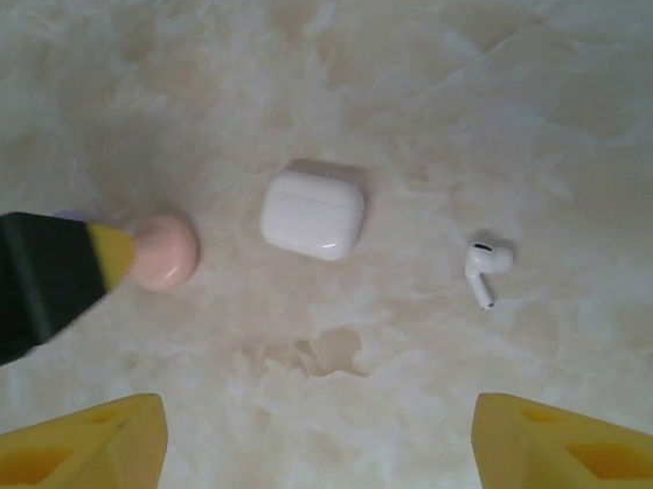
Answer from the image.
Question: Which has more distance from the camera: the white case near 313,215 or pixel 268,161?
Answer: pixel 268,161

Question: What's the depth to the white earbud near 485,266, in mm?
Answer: 222 mm

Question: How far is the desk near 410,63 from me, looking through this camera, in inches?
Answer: 10.3 in

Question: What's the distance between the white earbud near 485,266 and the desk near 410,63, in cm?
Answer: 12.4 cm

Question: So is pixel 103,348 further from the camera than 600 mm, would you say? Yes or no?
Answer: no

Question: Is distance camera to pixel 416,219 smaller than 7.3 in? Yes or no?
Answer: no

